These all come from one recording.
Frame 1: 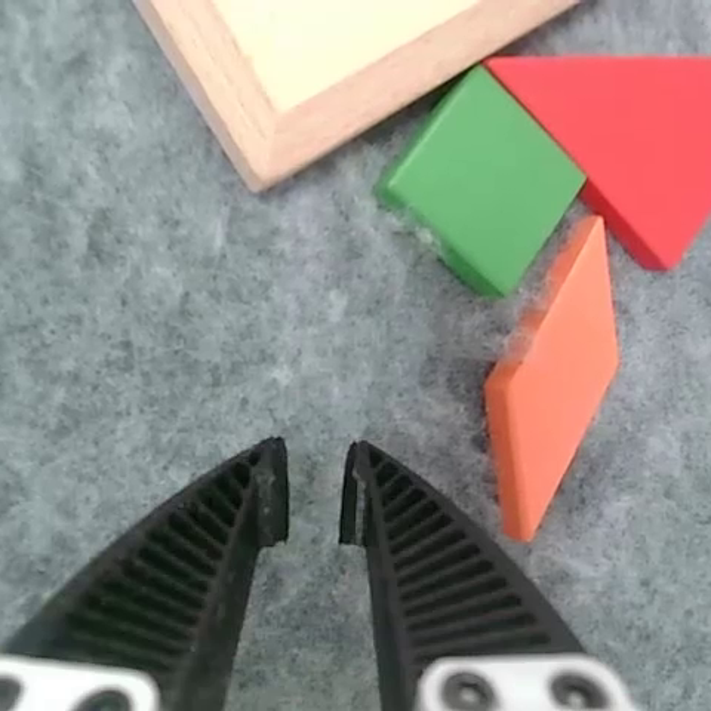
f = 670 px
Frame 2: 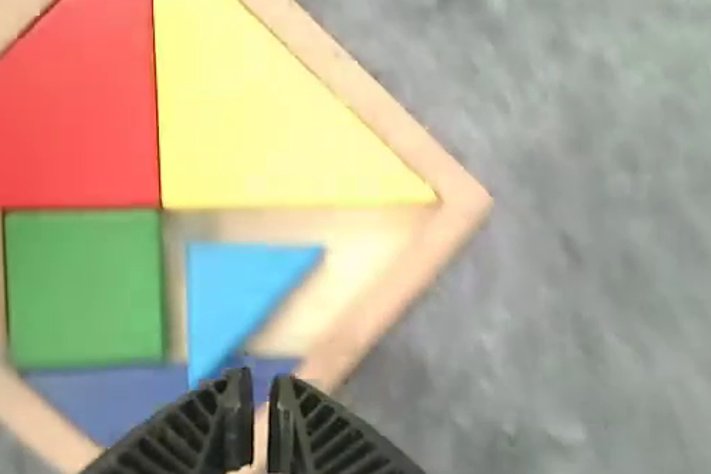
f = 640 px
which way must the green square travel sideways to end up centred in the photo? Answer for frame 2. right
